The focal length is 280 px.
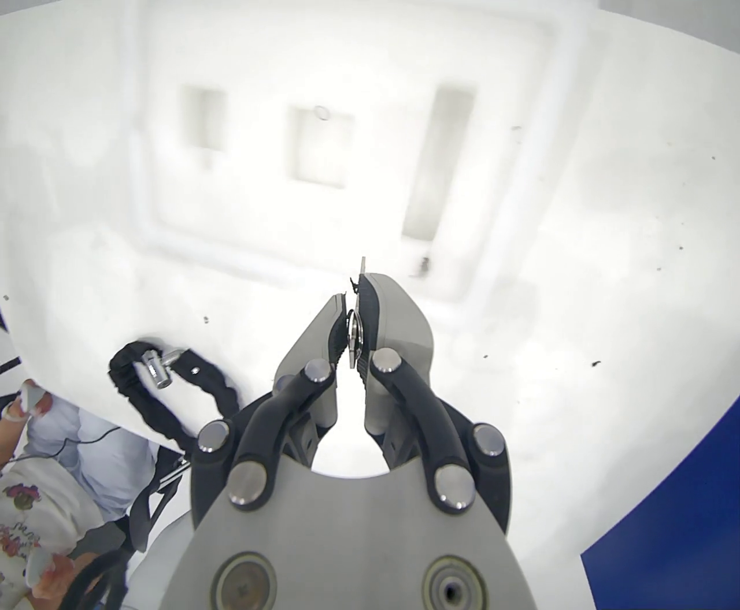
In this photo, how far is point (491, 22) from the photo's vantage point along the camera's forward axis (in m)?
0.142

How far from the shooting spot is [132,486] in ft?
2.259

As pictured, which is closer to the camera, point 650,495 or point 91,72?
point 91,72

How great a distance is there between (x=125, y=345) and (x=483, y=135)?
0.463 metres

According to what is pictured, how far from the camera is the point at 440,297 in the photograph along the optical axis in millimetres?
205

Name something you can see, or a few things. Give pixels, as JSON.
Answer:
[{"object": "little key", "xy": [354, 331]}]

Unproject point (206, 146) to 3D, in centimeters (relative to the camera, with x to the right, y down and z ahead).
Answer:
(-12.3, -11.3, 21.0)

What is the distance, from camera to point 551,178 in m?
0.191

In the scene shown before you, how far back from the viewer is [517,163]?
16.8cm

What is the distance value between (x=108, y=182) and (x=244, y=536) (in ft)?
1.238

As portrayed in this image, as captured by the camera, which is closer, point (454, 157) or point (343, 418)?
point (454, 157)

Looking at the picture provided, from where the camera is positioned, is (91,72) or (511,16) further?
(91,72)

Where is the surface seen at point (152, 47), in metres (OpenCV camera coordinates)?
(-0.155, -0.178, 0.185)

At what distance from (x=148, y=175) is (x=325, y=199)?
157 mm

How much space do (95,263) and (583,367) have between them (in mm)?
551

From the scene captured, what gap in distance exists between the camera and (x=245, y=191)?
0.216 metres

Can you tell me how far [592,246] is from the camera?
20.1 cm

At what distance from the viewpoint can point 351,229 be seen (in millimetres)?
208
